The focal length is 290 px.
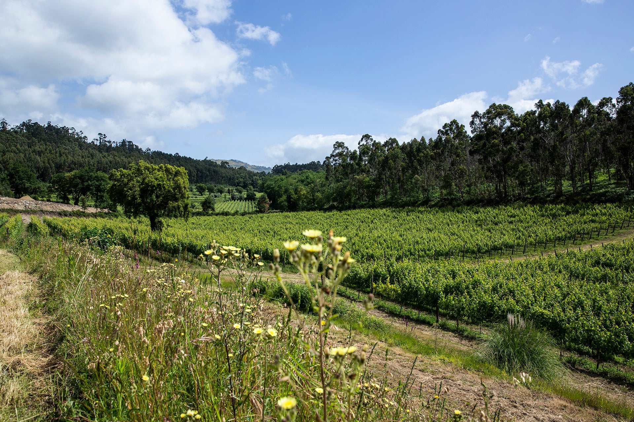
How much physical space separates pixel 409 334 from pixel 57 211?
46.1 m

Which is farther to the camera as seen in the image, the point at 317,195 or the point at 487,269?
the point at 317,195

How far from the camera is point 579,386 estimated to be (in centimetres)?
705

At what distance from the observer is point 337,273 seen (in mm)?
1016

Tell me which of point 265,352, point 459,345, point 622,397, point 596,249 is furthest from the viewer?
point 596,249

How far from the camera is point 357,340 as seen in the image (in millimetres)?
7547

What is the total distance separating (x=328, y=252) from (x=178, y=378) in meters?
1.87

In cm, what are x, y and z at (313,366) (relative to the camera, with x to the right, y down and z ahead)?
(-2, 112, 207)

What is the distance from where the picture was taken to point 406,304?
12969 millimetres

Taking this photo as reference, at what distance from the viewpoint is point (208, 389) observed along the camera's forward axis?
5.81 feet

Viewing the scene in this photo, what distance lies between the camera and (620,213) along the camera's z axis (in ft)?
77.9

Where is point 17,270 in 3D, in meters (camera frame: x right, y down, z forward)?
(-6.42, 1.29, 6.21)

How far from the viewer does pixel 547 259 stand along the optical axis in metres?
15.8

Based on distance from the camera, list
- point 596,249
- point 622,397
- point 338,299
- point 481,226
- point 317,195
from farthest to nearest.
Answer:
1. point 317,195
2. point 481,226
3. point 596,249
4. point 338,299
5. point 622,397

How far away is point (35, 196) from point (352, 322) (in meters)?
77.2

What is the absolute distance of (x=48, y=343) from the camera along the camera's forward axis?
131 inches

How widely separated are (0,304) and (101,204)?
67.2 m

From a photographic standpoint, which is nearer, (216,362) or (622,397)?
(216,362)

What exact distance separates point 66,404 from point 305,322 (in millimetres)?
3708

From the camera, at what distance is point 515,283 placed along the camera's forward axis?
11469 millimetres

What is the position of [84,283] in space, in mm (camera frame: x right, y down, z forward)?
(-3287, 1024, 4086)

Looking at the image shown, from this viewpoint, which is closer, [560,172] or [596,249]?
[596,249]

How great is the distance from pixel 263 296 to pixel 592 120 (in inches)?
1769
